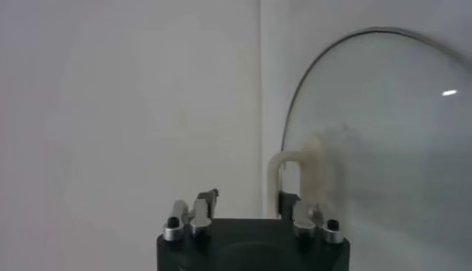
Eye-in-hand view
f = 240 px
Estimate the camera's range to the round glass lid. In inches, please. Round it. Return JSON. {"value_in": 7}
